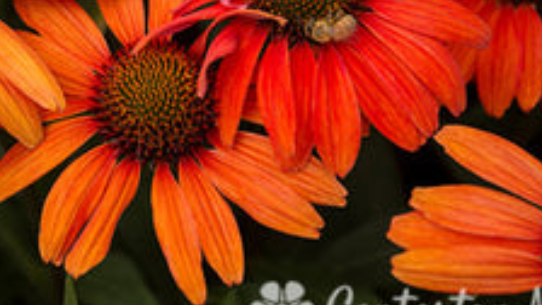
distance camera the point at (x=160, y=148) approx. 32.8 cm
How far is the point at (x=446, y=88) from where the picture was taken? approx. 31.9 cm
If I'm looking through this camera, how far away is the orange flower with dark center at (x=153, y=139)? approx. 32.7 cm
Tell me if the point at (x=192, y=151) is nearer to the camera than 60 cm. yes
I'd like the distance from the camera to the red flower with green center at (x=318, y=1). approx. 32.2 cm
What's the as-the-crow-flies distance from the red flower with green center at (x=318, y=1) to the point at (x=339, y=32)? approx. 0.7 cm
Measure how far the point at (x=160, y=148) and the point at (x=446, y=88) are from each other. approx. 5.1 cm
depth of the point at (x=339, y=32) approx. 32.4 cm
